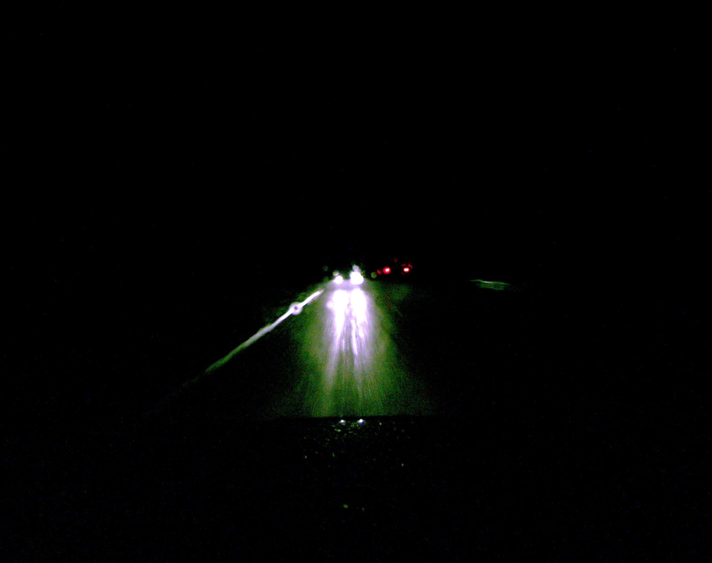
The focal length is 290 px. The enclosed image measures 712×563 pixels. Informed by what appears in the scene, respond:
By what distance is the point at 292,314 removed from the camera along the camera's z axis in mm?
10927

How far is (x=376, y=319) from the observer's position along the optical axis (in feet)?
30.8

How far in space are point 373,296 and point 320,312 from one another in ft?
19.4

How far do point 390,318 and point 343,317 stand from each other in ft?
5.28

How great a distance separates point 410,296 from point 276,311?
321 inches

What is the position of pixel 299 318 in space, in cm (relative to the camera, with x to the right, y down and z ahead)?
(-195, 130, 1014)

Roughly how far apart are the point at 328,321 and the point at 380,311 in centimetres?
222

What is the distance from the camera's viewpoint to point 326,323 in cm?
911

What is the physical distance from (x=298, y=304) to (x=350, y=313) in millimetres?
3292

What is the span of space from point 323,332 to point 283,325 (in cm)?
167

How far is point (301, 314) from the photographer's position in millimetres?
10975

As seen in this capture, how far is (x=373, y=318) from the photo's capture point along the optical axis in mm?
9489

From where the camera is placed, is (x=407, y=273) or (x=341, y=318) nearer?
(x=341, y=318)

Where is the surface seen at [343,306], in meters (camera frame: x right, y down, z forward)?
(-0.53, 1.07, 12.58)

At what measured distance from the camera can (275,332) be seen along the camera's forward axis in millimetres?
7974

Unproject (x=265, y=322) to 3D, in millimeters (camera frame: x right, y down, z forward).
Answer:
(-2533, 1136, 8168)

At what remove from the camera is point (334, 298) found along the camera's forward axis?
17.0m

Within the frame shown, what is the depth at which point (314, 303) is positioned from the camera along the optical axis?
14401 mm

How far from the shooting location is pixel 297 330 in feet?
26.5
